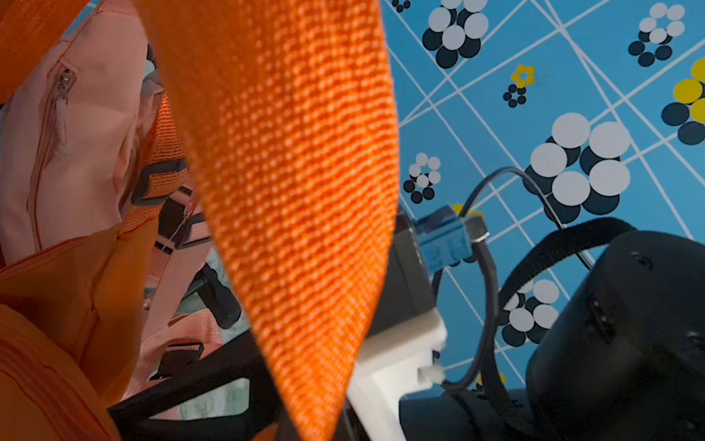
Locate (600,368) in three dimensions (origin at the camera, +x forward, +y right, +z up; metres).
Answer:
(0.142, 0.072, -0.040)

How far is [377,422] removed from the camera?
0.124 m

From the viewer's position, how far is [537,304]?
28.75 inches

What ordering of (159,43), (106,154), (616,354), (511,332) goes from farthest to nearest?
(511,332)
(106,154)
(616,354)
(159,43)

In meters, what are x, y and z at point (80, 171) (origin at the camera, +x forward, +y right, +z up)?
(0.274, -0.188, 0.032)

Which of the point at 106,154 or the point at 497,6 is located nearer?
the point at 106,154

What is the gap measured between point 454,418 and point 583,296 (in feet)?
0.209

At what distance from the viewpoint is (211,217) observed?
0.065 metres

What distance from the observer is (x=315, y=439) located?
0.075 meters

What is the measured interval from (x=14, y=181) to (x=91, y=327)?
14.6cm

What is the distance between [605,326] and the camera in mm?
139

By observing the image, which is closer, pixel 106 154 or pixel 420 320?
pixel 420 320

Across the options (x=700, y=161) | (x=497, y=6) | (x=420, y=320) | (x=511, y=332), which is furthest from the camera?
(x=511, y=332)

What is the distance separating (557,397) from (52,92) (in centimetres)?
31.8

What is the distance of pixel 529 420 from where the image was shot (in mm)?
174

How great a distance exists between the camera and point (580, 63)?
630mm

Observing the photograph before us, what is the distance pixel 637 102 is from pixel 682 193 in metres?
0.124

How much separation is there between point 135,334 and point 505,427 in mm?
173

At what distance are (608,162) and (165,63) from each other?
698mm

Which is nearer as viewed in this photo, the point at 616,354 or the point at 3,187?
the point at 616,354

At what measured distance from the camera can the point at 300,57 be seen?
0.061 m

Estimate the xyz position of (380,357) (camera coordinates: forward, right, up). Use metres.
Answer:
(0.111, 0.006, -0.031)

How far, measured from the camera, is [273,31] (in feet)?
0.191
